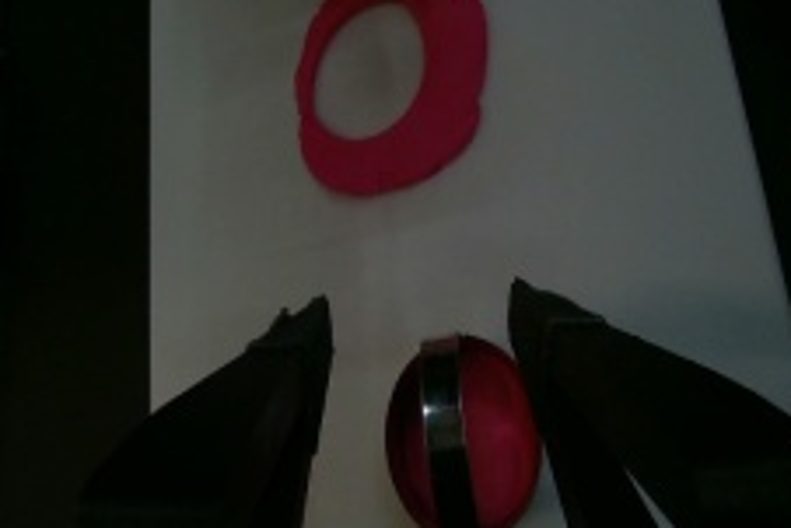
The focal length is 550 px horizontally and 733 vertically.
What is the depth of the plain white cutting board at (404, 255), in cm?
23.0
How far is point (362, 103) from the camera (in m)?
0.25
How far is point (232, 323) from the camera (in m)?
0.24
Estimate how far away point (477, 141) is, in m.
0.23
